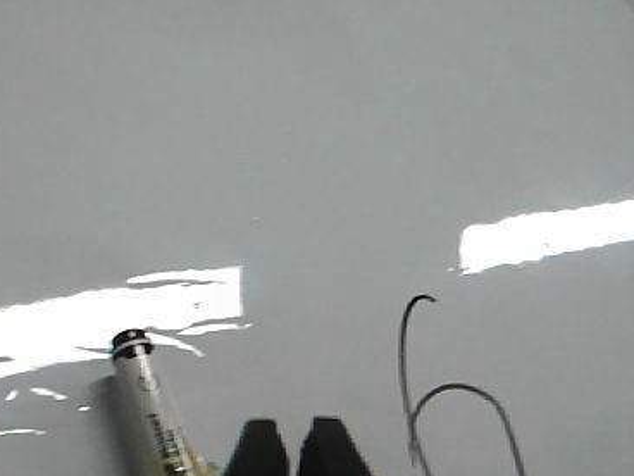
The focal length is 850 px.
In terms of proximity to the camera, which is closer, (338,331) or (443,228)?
(338,331)

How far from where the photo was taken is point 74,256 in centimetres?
32.4

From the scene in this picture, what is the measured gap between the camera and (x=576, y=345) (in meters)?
0.41

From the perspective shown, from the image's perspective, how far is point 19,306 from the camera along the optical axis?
30.2 cm

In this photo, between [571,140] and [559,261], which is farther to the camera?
[571,140]

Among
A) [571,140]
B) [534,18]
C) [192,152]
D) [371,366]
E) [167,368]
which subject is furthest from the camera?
[534,18]

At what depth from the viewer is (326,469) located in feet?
0.32

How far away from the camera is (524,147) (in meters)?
0.49

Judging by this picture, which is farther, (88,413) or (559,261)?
(559,261)

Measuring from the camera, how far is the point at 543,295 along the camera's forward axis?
42.1 centimetres

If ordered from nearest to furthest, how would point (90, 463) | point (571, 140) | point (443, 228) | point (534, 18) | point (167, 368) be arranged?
point (90, 463) < point (167, 368) < point (443, 228) < point (571, 140) < point (534, 18)

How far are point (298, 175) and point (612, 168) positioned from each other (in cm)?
21.9

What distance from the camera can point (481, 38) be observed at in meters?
0.55

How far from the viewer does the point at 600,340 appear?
0.42m

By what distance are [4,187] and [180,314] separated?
0.277ft

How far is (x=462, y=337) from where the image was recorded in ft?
1.26

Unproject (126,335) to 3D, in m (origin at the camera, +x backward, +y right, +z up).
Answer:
(-0.288, -0.065, -0.033)

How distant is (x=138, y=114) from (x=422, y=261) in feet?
0.49

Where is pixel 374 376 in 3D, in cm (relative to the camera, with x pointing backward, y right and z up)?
(-35.1, 2.4, -5.7)

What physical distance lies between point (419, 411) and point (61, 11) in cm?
24.6

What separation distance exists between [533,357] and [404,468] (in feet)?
0.32

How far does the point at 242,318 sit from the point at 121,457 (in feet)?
0.26

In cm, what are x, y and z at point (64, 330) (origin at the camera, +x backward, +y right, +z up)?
(-30.4, -9.1, -3.3)
